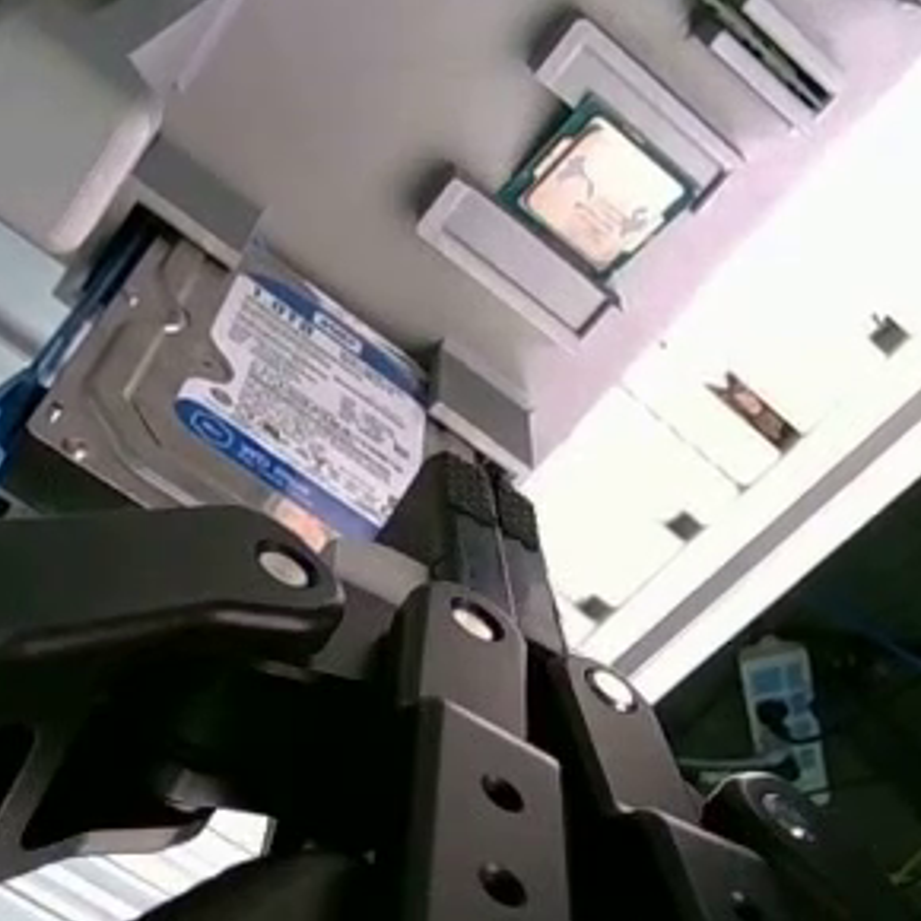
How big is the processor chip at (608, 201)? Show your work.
Actual span ≈ 3.6 cm
Endpoints: (547, 146), (650, 240)
Span in pixels = √((650 - 547)² + (240 - 146)²) = 139 px
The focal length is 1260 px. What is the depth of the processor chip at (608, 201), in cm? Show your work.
Distance from the camera = focal length · actual span / span in pixels = 1260 · 3.6 / 139 = 32.6 cm
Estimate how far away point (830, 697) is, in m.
1.380
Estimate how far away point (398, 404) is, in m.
0.321
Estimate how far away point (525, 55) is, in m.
0.312
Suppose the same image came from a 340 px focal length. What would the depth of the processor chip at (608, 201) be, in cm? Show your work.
Distance from the camera = focal length · actual span / span in pixels = 340 · 3.6 / 139 = 8.8 cm
